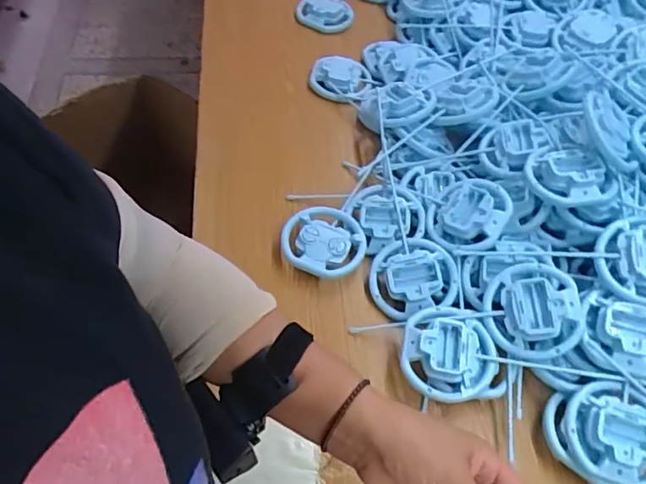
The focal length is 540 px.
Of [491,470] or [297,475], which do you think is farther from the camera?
[297,475]

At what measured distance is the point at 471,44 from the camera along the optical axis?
88.2 cm

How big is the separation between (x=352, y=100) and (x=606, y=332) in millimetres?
512

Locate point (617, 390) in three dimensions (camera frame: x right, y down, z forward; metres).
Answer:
(0.303, 0.153, 0.556)

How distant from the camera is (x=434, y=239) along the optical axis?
2.273ft

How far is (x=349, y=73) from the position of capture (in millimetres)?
891

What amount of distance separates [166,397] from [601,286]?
508 millimetres

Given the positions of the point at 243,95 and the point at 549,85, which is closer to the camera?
the point at 549,85

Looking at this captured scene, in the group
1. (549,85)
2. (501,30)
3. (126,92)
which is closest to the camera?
(549,85)

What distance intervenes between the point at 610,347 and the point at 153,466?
519mm

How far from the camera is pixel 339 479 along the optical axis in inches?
20.99

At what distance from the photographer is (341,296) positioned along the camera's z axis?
673 millimetres

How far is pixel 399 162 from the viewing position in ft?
2.546

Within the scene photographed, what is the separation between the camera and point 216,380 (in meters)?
0.384

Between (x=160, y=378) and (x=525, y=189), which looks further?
(x=525, y=189)

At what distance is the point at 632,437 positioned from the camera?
52.2 cm

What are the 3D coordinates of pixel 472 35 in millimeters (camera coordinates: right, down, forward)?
(247, -341, 895)

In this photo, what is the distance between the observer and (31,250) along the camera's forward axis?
1.138 ft

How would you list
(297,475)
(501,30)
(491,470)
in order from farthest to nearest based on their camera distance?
(501,30) → (297,475) → (491,470)

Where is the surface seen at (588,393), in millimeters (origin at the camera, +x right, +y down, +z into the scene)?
(273, 156, 554)

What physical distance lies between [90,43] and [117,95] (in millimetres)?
1029

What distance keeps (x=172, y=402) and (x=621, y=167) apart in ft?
1.935

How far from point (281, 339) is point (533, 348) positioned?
328 millimetres
